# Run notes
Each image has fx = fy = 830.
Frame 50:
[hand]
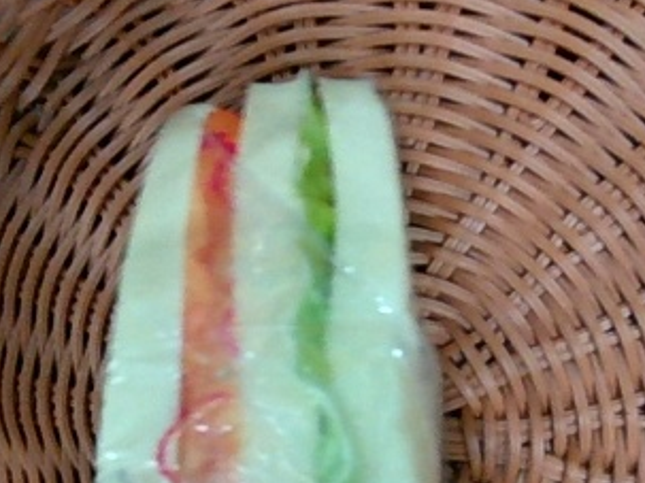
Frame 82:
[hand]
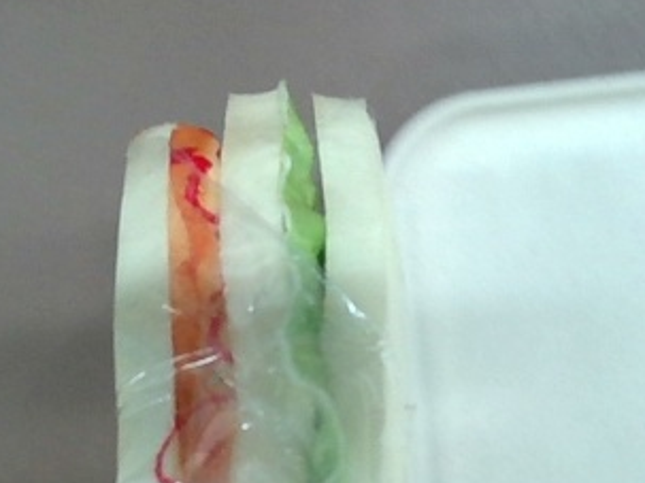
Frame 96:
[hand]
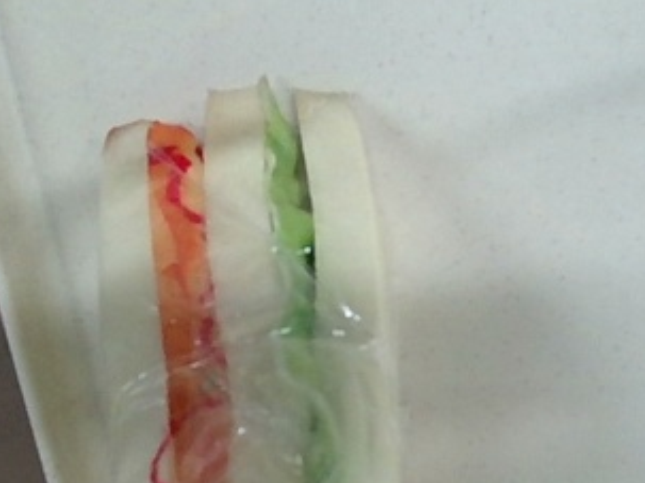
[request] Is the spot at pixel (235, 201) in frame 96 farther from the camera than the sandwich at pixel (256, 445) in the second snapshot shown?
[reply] Yes
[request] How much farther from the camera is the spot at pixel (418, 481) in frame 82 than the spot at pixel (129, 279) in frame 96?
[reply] 5.3 inches
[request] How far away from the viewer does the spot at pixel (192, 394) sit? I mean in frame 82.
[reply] About 4.6 inches
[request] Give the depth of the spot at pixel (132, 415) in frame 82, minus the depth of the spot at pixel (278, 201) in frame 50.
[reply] -1.1 inches
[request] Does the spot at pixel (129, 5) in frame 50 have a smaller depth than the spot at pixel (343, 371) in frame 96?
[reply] No
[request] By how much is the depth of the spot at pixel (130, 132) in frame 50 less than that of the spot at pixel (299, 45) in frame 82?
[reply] 2.8 inches
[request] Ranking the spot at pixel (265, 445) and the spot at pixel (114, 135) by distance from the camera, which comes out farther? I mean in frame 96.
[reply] The spot at pixel (114, 135)
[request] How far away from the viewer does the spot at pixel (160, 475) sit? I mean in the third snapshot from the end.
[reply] About 4.7 inches
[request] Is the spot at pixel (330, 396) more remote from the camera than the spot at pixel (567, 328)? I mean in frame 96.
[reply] No
